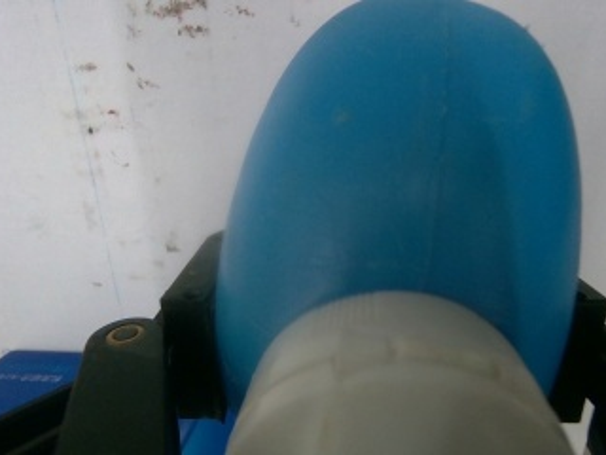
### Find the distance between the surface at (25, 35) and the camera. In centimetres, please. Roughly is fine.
22 cm.

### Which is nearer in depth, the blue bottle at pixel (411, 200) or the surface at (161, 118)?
The blue bottle at pixel (411, 200) sits closer.

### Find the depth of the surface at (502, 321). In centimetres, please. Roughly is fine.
It's roughly 7 cm from the lens.

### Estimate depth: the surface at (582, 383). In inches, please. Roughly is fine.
About 3 in.

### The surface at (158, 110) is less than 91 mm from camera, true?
Nope.

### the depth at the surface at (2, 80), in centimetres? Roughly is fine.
Somewhere near 23 cm.

